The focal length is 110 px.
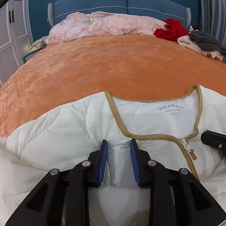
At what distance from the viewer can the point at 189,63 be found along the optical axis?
0.937 ft

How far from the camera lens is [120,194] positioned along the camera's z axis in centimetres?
7.0

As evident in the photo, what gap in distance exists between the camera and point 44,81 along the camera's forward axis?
226 mm

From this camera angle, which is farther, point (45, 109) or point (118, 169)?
point (45, 109)

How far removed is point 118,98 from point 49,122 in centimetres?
10.8

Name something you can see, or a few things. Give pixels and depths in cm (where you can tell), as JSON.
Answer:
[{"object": "orange bed", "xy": [118, 69], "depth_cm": 23.2}, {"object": "cream quilted jacket", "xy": [57, 138], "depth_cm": 11.1}, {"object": "red garment", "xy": [172, 29]}]

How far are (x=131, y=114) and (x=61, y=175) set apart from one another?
0.108 m

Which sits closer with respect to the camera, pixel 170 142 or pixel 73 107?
pixel 170 142

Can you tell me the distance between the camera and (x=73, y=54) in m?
0.357

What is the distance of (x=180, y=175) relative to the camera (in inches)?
2.08

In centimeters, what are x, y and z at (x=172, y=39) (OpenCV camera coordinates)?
(48.3, -62.2, 64.2)

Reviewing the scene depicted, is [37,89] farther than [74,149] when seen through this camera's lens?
Yes

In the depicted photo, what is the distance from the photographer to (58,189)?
0.166ft

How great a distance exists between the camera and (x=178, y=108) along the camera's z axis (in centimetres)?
13.4

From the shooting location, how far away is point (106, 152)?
0.316 feet

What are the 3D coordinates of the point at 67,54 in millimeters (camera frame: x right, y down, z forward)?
(-193, -246, 374)

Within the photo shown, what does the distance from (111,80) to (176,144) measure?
6.15 inches

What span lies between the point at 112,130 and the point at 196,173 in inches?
4.28
